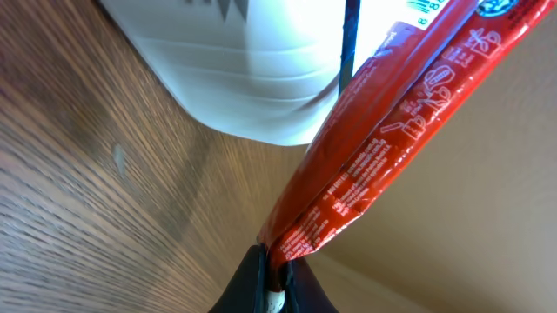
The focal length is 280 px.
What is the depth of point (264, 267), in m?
0.077
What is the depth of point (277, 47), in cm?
6.5
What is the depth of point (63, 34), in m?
0.074
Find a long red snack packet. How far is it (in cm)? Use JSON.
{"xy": [503, 20], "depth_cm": 5.7}
